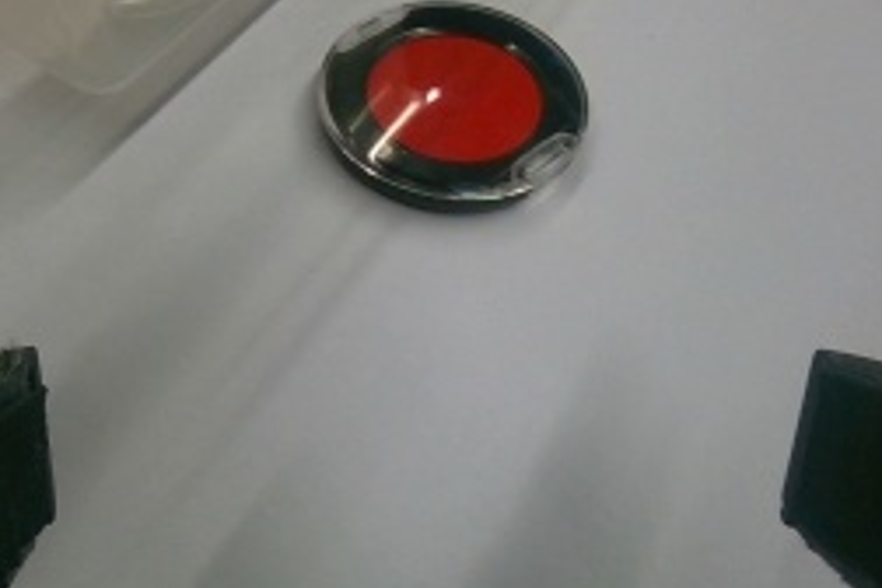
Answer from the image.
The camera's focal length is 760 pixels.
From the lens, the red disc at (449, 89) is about 18.0 cm away.
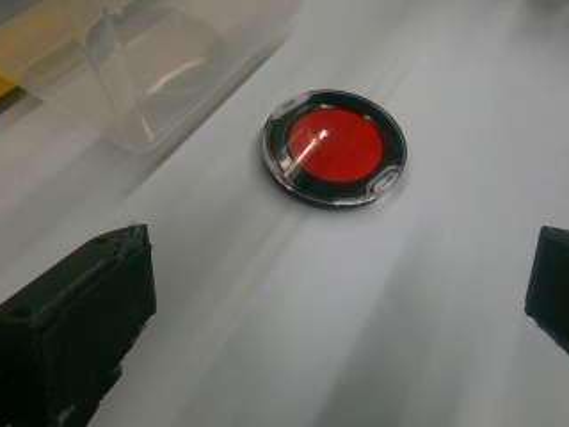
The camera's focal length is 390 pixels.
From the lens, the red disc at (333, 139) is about 17.0 cm away.
